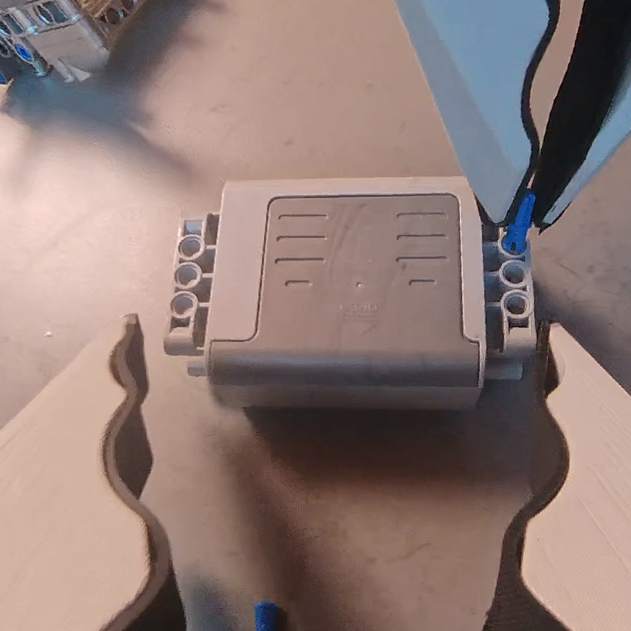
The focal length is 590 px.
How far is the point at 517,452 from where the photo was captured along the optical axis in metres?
0.15

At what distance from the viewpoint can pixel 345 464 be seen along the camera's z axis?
15.4 centimetres

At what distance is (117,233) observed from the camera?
19.4 cm

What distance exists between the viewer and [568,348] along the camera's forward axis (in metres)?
0.12

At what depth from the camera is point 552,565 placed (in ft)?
0.23

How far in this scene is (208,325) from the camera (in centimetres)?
14.1

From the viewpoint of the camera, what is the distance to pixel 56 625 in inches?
2.55
